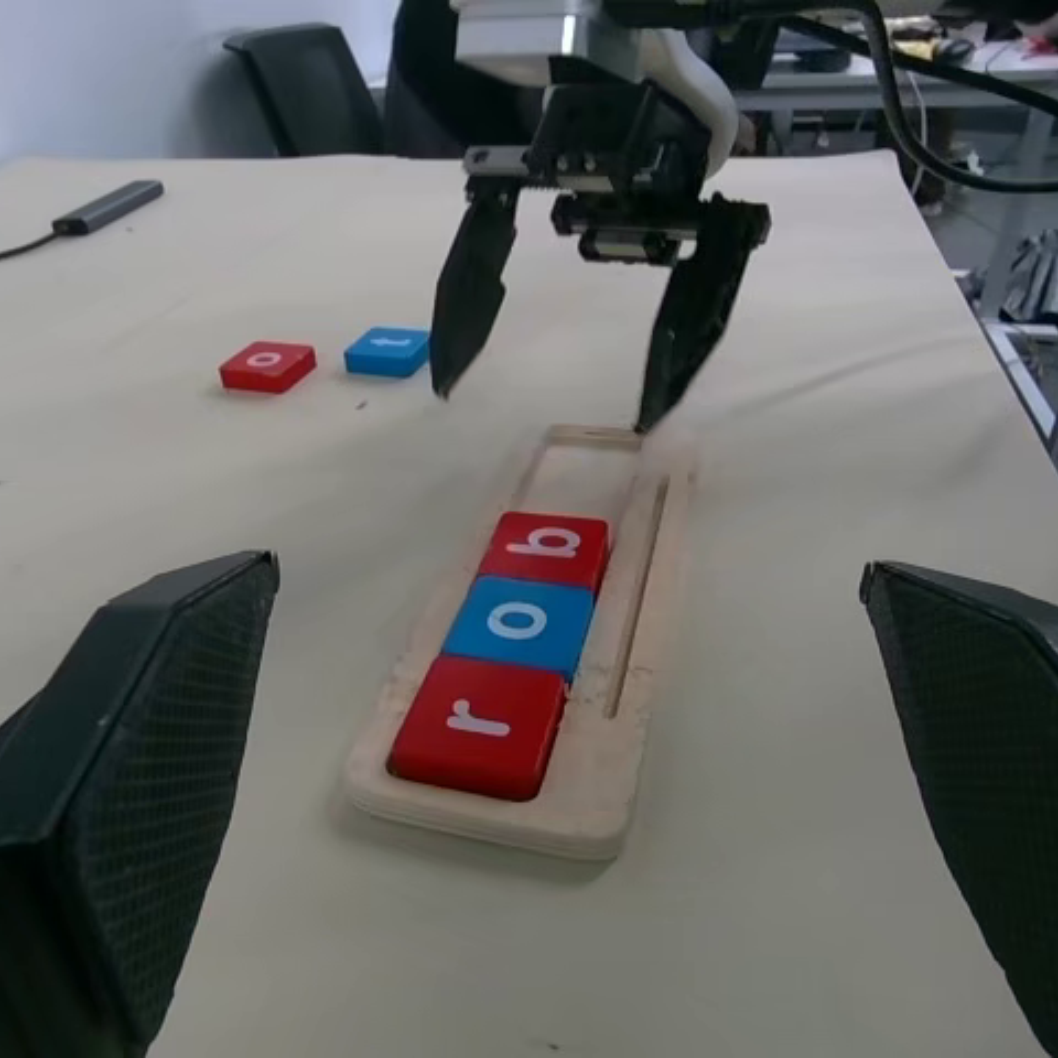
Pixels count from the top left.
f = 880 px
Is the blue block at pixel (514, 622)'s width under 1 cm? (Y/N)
N
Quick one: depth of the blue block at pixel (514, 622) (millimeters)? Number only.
213
